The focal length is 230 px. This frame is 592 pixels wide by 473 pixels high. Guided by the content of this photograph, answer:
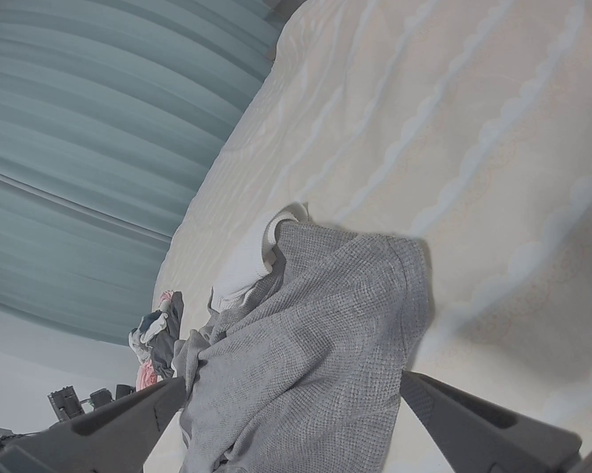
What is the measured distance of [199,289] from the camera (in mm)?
568

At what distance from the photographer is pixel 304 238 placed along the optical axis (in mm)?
233

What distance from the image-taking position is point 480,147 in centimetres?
14.2

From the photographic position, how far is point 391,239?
0.171 metres

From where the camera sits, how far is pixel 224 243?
0.527m

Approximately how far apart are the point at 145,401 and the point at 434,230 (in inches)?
7.61

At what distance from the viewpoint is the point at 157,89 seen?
1.067 meters

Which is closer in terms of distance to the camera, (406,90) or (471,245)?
(471,245)

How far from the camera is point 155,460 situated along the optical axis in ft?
1.560

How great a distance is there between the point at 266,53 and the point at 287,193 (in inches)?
53.50

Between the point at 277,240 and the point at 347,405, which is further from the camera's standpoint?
the point at 277,240

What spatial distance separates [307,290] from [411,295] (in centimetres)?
9.5

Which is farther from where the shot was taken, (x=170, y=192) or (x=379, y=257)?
(x=170, y=192)

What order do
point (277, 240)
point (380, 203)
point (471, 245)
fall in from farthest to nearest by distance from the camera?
point (277, 240) > point (380, 203) > point (471, 245)

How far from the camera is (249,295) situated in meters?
0.276

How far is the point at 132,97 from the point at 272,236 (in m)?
1.433

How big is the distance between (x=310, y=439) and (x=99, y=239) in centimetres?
190.5

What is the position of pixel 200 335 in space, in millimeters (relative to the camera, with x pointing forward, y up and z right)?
(387, -183, -181)

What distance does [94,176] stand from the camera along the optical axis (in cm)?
115.3

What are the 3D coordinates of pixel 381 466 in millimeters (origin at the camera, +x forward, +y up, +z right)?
(109, -161, 64)

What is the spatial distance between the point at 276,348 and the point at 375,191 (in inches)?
7.19

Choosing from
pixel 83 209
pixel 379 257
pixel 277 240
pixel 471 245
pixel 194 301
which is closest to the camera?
pixel 471 245

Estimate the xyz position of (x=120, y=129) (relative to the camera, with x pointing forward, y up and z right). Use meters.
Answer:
(1.091, 0.664, -1.020)
